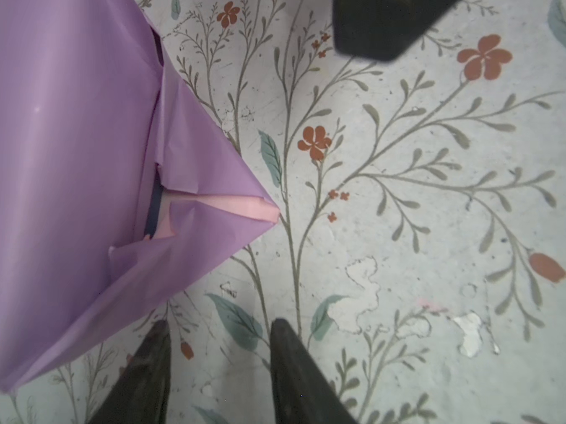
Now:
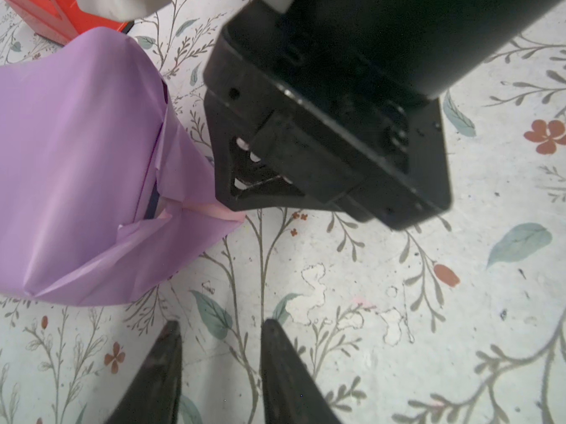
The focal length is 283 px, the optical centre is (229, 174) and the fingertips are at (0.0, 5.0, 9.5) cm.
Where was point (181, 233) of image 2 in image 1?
[195, 237]
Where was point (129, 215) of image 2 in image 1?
[124, 230]
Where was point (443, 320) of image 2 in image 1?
[541, 326]
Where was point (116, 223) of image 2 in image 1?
[106, 247]
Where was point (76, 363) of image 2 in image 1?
[88, 376]
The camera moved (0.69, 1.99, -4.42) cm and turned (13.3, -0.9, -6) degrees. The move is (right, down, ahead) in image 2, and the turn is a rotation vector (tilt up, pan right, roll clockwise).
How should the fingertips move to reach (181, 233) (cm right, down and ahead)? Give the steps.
In image 1: (195, 237)
Lens distortion: small
Without the rotation = (195, 237) rotated by (-13.3, 0.9, 6) degrees = (186, 307)
Shift in y = 307 - 233 = 74 px
Pixels from centre = 307 - 174 = 133 px
Depth = (focal length · move down - pixels from centre · move ahead) / shift = (283 · 1.99 - 133 · (-4.42)) / 74 = (563.17 - (-587.86)) / 74 = 1151.03 / 74 = 15.6 cm
Right of the camera ≈ -2.6 cm
Down from the camera ≈ 3.0 cm
From the fingertips = (right, down, depth) - fingertips = (-2.6, 3.0, 15.6) - (0.0, 5.0, 9.5) = (-2.6, -2.0, 6.1) cm
If I closed now, would that point be between the fingertips? no
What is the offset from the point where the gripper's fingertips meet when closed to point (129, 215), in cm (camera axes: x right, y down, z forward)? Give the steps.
In image 1: (124, 230)
Lens distortion: small
Without the rotation = (124, 230) rotated by (-13.3, 0.9, 6) degrees = (112, 290)
Shift in y = 290 - 215 = 75 px
Pixels from centre = 290 - 174 = 116 px
Depth = (focal length · move down - pixels from centre · move ahead) / shift = (283 · 1.99 - 116 · (-4.42)) / 75 = (563.17 - (-512.72)) / 75 = 1075.89 / 75 = 14.3 cm
Right of the camera ≈ -5.1 cm
Down from the camera ≈ 1.9 cm
From the fingertips = (right, down, depth) - fingertips = (-5.1, 1.9, 14.3) - (0.0, 5.0, 9.5) = (-5.1, -3.1, 4.8) cm
If I closed now, would that point be between the fingertips? no
